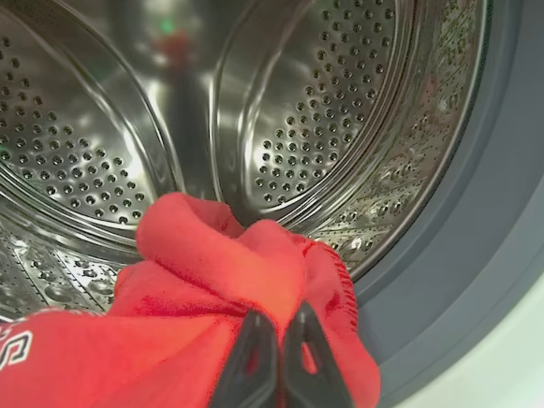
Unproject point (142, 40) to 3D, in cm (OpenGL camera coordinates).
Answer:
(-12.0, 15.2, -46.0)

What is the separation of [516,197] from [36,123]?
46.3 cm

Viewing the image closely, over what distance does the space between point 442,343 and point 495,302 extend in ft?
0.089

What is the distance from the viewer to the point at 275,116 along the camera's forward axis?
492 mm

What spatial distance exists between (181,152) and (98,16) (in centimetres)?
14.3

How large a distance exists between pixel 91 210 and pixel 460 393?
0.439 metres

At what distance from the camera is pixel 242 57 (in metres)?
0.465

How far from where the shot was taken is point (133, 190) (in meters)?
0.517

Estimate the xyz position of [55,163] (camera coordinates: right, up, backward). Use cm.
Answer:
(-22.5, 4.1, -49.8)

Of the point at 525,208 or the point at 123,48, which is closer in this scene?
the point at 525,208

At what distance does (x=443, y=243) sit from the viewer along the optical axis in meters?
0.189

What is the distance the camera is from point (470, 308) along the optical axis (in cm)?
17.5

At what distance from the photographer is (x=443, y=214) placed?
194mm

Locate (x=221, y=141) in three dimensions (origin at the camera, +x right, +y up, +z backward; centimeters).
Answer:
(-5.2, 6.4, -50.0)

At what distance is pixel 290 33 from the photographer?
0.460 metres

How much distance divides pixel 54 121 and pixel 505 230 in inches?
17.74

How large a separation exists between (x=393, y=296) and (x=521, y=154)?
0.254ft

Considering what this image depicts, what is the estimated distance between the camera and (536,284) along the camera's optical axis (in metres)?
0.177

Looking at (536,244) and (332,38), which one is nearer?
(536,244)

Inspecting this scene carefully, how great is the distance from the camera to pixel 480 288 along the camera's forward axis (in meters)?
0.172

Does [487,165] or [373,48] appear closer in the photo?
[487,165]
